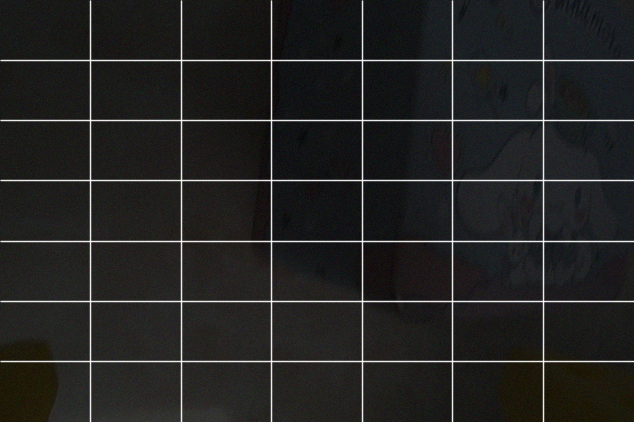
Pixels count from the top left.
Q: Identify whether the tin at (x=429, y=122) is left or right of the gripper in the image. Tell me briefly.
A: It's right for the tin at (x=429, y=122).
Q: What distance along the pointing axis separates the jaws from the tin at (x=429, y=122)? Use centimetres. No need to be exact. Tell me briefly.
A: Around 5 cm forward.
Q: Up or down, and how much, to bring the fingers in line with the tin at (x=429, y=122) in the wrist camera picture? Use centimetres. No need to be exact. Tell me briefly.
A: Roughly 4 cm up.
